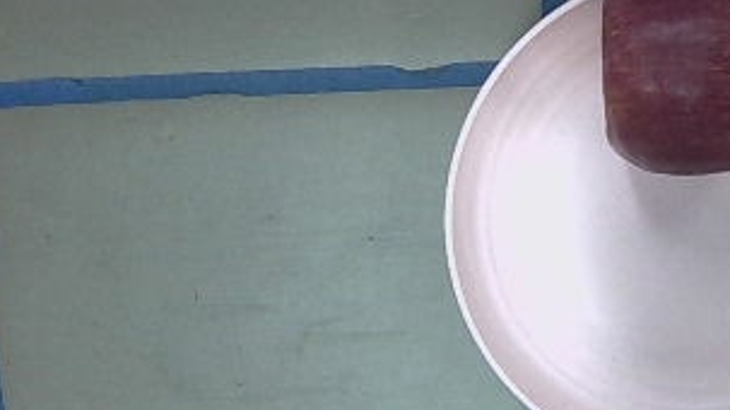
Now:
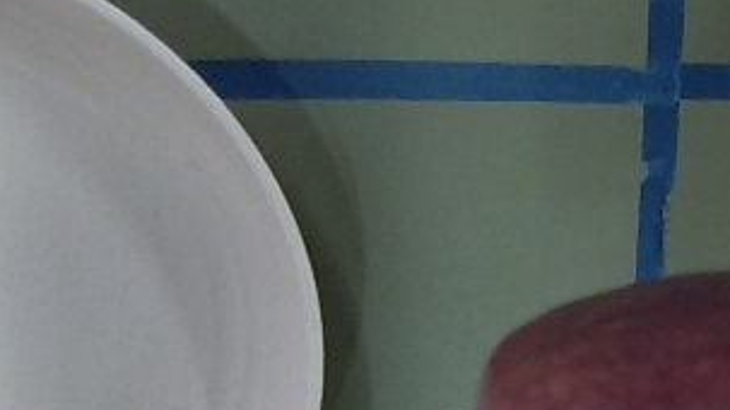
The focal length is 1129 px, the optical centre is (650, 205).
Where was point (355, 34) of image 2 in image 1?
out of view
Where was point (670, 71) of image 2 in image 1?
out of view
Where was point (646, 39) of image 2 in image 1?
out of view
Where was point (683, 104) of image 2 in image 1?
out of view
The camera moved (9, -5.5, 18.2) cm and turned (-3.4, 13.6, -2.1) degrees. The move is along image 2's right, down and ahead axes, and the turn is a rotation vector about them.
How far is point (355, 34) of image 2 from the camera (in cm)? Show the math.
Same point in image 1: out of view, so can't triangulate
Depth by eye ~ 27.7 cm
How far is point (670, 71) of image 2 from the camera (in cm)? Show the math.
Same point in image 1: out of view, so can't triangulate
Depth by eye ~ 29.9 cm
